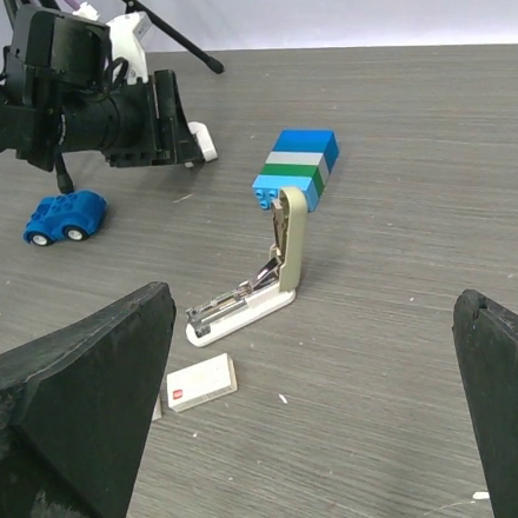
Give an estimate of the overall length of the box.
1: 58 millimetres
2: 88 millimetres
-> 1
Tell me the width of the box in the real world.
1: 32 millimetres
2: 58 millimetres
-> 1
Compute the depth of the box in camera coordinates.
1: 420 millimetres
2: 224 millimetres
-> 1
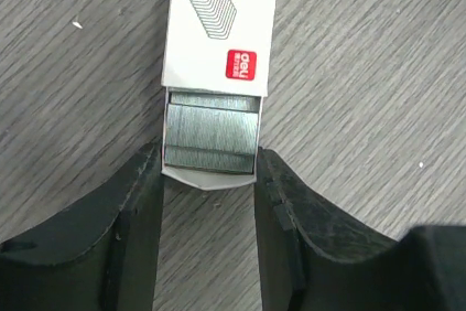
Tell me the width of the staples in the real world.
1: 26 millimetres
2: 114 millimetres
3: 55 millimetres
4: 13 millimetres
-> 1
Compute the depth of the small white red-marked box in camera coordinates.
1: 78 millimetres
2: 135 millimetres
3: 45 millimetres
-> 2
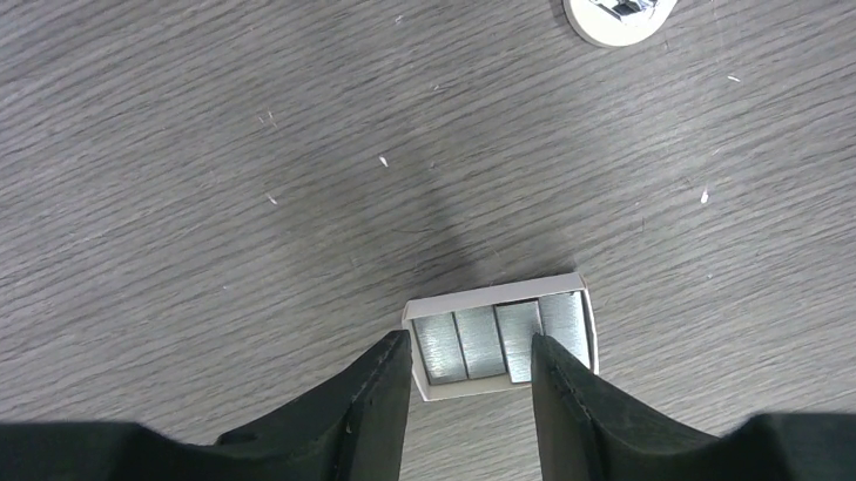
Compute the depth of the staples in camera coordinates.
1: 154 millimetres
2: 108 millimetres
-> 1
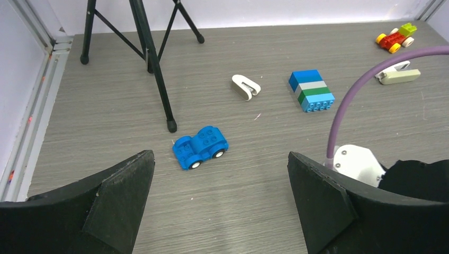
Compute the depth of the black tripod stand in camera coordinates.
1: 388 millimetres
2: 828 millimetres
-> 1
